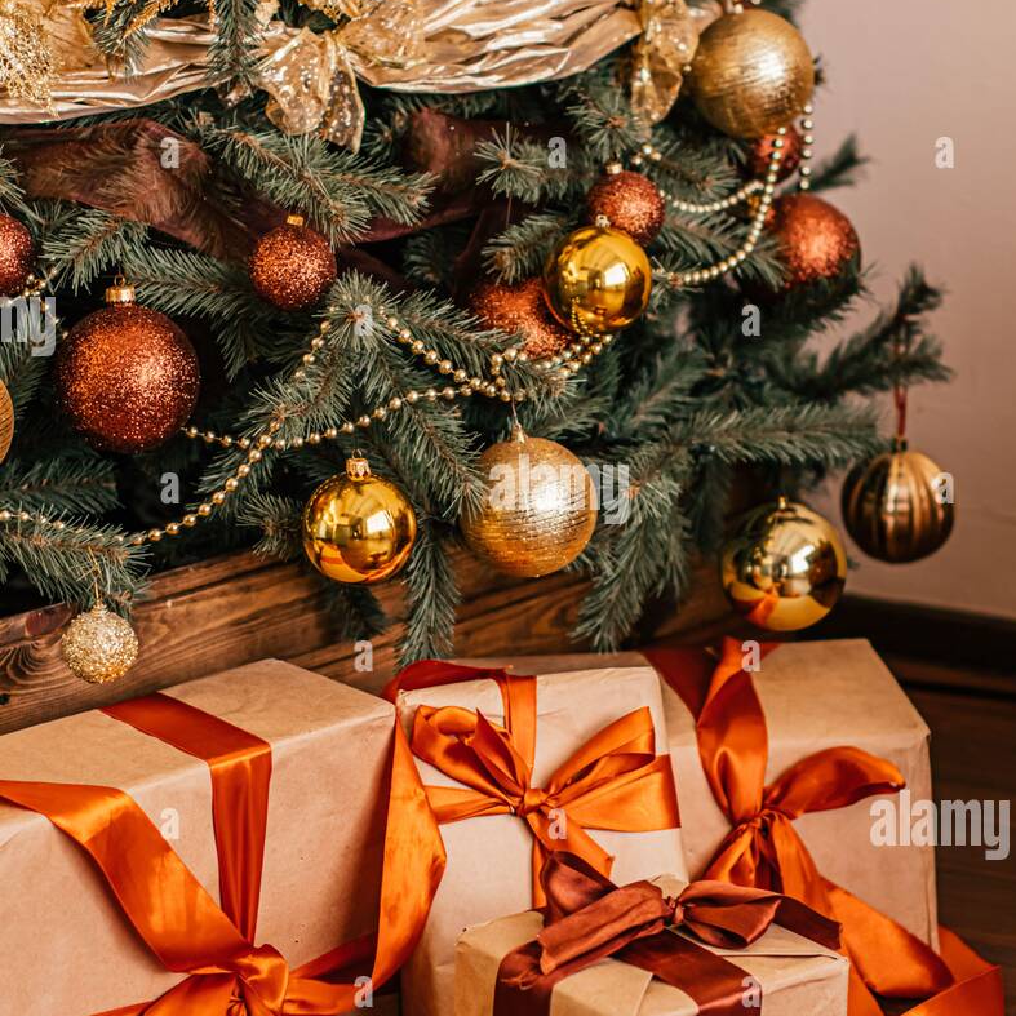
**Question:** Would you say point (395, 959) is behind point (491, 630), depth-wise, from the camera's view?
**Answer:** No.

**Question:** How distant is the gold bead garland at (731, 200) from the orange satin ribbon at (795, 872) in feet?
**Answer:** 1.4

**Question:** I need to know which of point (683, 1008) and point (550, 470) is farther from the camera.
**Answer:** point (550, 470)

